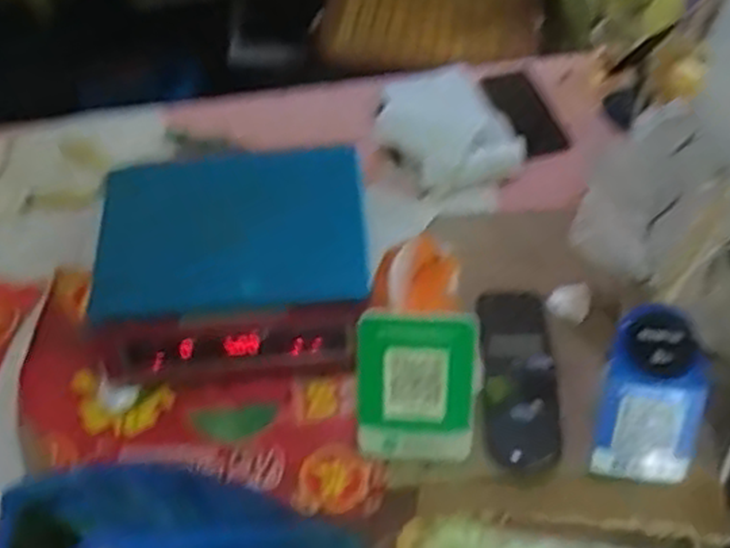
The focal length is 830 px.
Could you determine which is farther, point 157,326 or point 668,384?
point 157,326

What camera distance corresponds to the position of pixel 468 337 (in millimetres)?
790

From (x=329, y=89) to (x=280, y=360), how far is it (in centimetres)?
45.9

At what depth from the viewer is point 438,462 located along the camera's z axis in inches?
33.17

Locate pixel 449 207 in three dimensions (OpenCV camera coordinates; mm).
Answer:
(107, -84, 1055)

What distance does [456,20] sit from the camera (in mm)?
1646

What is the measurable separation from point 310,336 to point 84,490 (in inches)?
10.97

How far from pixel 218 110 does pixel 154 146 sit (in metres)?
0.101

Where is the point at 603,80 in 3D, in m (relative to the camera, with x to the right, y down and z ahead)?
(0.334, -0.271, 1.164)

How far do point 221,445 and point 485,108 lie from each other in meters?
0.560

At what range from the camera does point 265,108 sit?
1.160 metres

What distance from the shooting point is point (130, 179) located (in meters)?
0.995

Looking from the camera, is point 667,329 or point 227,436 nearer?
point 667,329

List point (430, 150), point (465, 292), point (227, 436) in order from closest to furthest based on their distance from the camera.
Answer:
point (227, 436) → point (465, 292) → point (430, 150)

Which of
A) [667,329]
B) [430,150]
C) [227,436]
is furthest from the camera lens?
[430,150]

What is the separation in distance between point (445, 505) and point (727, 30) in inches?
19.85

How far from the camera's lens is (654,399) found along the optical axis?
79.4 centimetres

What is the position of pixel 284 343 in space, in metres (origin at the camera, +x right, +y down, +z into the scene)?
(-0.086, 0.074, 0.883)

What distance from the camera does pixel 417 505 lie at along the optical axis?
0.831 m

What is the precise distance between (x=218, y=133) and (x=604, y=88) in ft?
1.776

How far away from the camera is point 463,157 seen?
3.389ft

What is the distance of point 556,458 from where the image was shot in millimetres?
811

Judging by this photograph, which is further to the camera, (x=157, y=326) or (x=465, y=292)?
(x=465, y=292)
